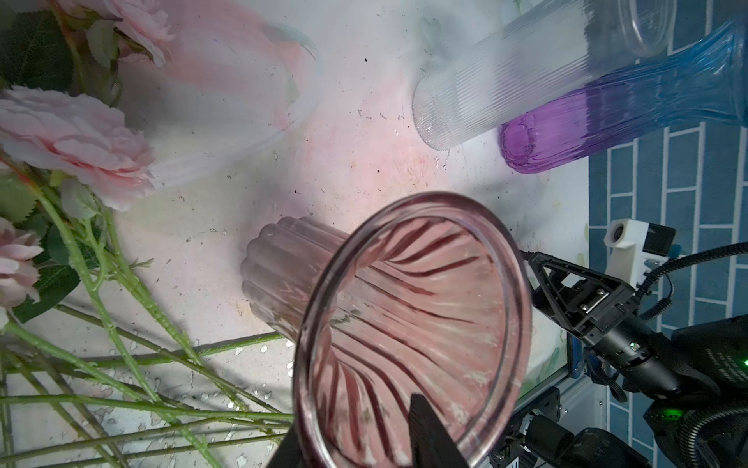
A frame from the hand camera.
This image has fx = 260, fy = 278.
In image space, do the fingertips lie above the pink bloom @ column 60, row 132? Nope.
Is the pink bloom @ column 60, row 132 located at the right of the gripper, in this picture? nope
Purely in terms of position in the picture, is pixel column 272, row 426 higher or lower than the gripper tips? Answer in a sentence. In the picture, pixel column 272, row 426 appears lower than the gripper tips.
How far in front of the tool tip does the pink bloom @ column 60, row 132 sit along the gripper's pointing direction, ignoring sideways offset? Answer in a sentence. Depth-wise, along the approach, the pink bloom @ column 60, row 132 lies in front of the fingers by 90 mm.
